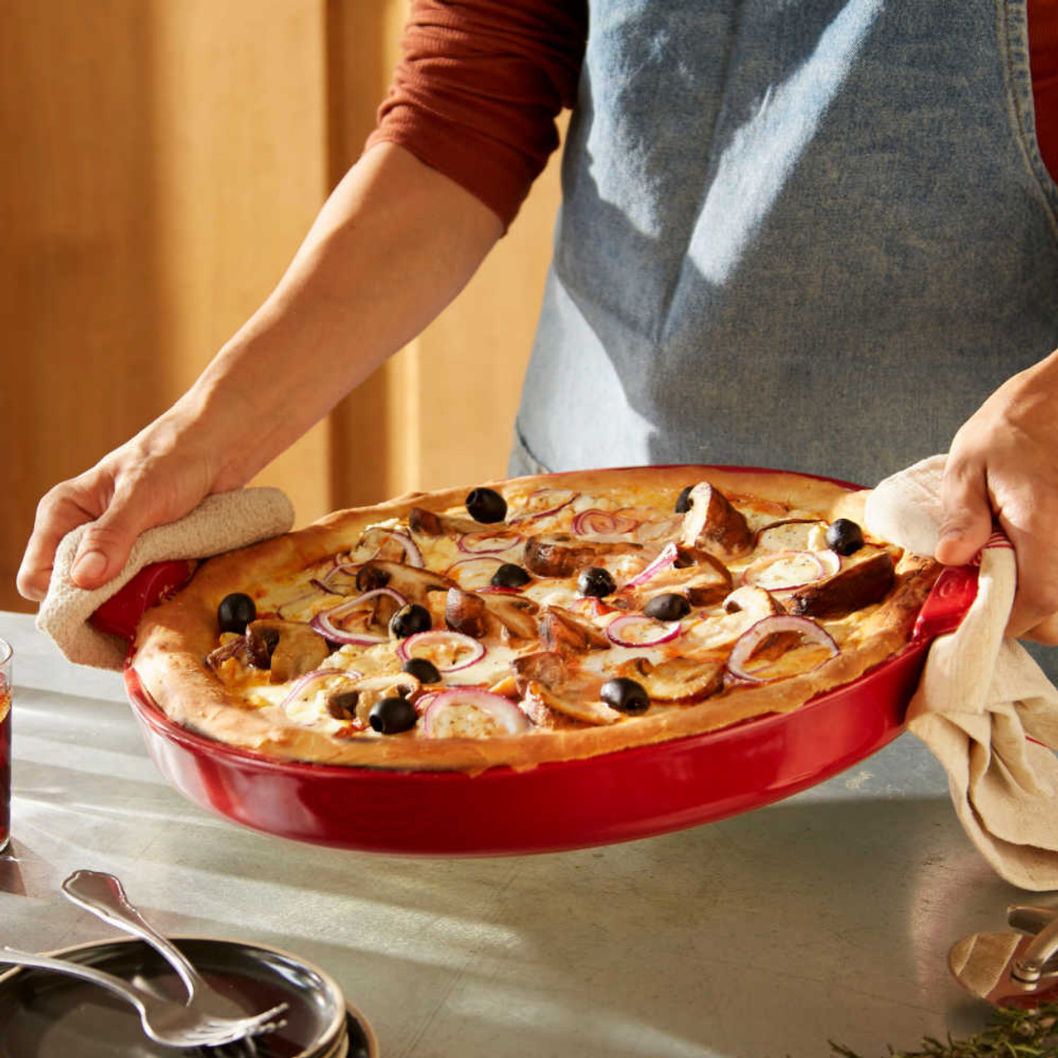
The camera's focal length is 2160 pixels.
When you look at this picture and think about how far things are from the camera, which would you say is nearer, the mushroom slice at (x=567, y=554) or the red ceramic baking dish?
The red ceramic baking dish.

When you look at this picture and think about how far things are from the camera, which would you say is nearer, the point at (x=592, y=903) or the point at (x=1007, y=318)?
The point at (x=592, y=903).

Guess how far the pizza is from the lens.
92.6 centimetres.

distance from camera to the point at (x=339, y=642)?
93.1 centimetres.

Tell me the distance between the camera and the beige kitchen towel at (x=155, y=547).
96.0 centimetres.

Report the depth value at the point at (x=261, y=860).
88.5 centimetres.

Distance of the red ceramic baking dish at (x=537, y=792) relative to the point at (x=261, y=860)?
16.2 centimetres.

